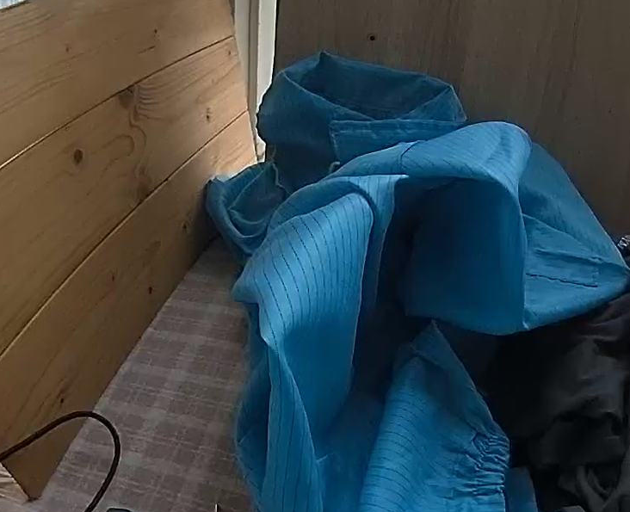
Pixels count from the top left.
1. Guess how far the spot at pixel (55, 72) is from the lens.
11.8 inches.
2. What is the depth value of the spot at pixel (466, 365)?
12.2 inches.
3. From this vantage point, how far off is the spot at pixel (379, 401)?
11.4 inches.
